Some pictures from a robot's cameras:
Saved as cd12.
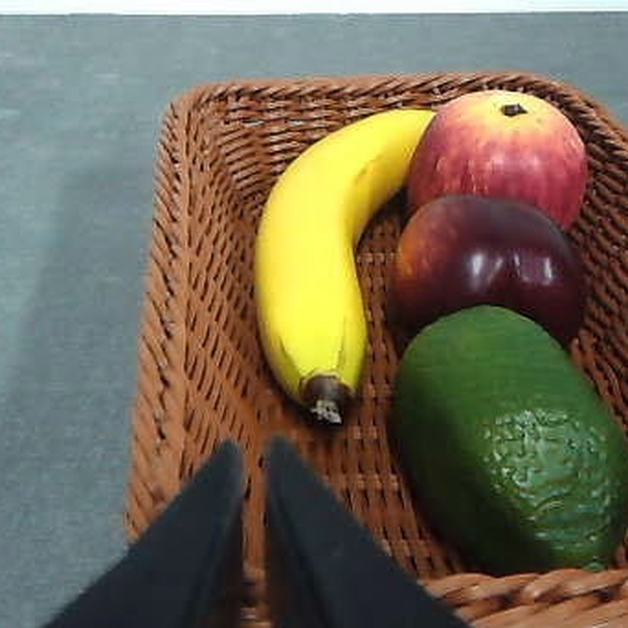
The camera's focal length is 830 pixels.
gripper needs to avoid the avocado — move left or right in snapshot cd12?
left
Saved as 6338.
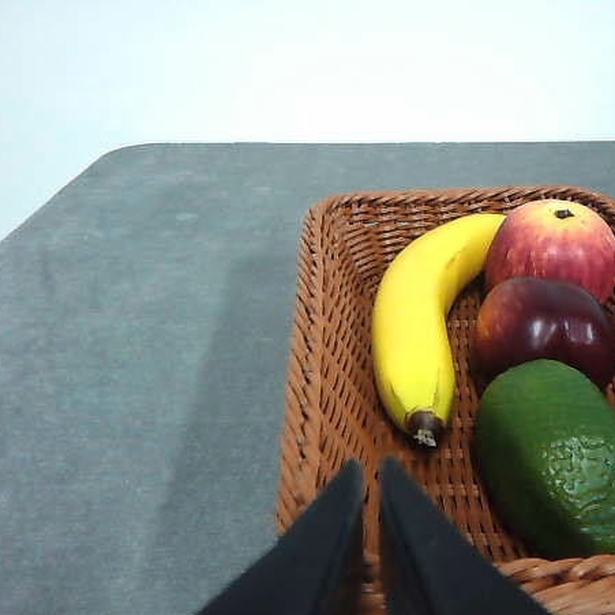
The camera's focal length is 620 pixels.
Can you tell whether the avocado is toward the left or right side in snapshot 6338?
right
